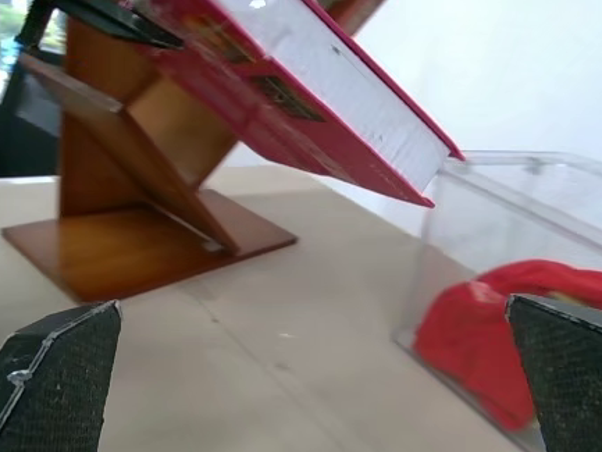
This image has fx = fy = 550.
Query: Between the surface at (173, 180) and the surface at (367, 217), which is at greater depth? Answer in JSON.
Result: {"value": "surface at (367, 217)"}
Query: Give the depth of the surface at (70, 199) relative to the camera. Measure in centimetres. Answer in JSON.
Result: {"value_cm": 58.7}
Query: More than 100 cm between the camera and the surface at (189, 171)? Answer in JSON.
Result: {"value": false}
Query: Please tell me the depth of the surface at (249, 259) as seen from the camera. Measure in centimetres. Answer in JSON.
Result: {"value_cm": 59.8}
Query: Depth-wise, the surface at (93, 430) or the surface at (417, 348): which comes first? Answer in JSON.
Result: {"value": "surface at (93, 430)"}
